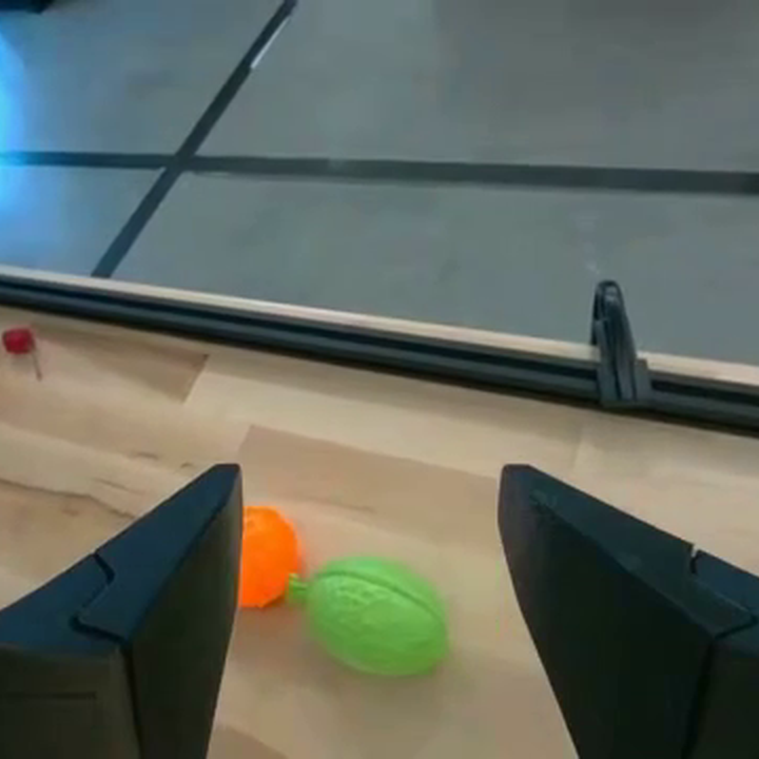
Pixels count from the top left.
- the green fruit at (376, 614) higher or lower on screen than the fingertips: lower
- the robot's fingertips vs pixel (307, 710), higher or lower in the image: higher
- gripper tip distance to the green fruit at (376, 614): 214 millimetres
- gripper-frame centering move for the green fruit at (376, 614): right 12 millimetres / down 150 millimetres
